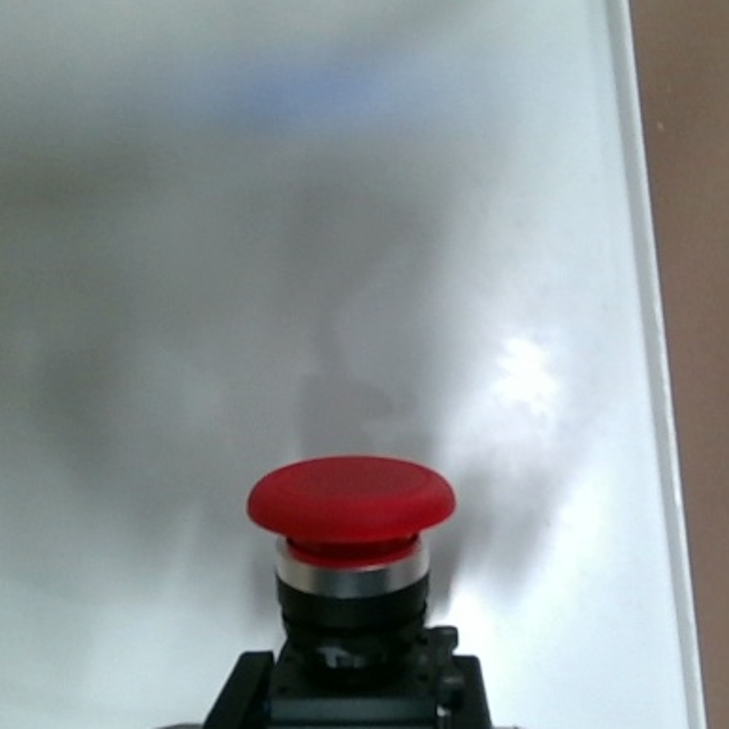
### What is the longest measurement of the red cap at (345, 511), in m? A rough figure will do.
0.04

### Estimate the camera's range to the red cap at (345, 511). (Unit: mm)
151

